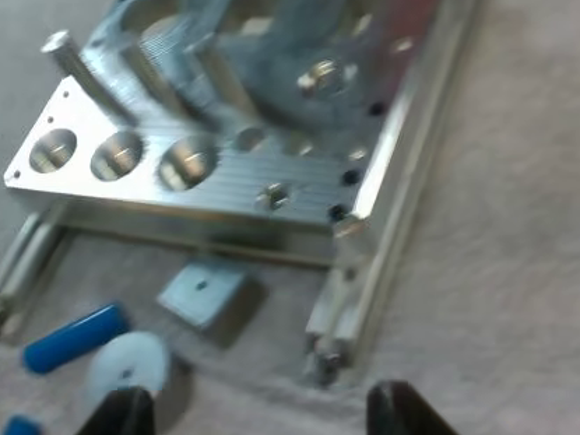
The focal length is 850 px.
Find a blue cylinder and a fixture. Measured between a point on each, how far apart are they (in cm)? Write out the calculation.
Blue cylinder: pixel (74, 336), depth ≈ 49.9 cm
Fixture: pixel (235, 119), depth ≈ 49.0 cm
Difference across the image ≈ 15.7 cm
Depth difference = 49.9 − 49.0 = 0.9 cm
Distance = √(difference across the image² + depth difference²) = √(15.7² + 0.9²) = 15.7 cm
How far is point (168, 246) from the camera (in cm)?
53.1
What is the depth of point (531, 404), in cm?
38.5
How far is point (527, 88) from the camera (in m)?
0.492
